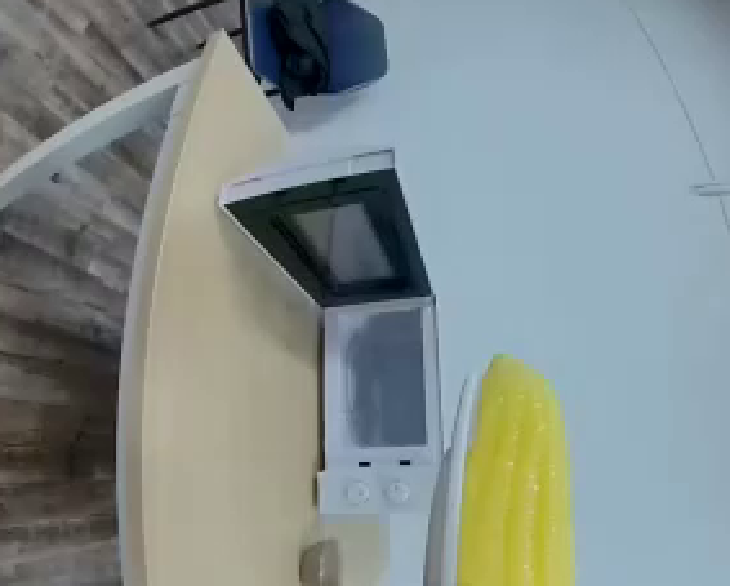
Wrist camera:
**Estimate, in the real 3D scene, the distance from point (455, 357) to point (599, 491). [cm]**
61.4

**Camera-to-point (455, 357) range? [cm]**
119.1

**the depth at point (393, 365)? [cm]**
73.0

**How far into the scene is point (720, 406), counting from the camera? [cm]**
88.7

